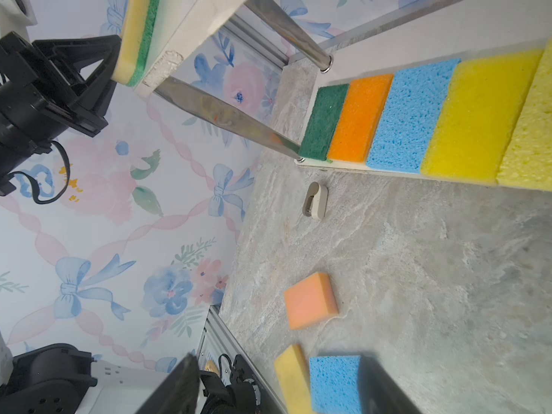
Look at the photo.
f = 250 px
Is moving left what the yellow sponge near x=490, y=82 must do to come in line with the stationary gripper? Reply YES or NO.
YES
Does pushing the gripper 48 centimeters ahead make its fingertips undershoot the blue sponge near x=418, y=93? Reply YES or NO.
NO
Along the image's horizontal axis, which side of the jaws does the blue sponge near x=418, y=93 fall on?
right
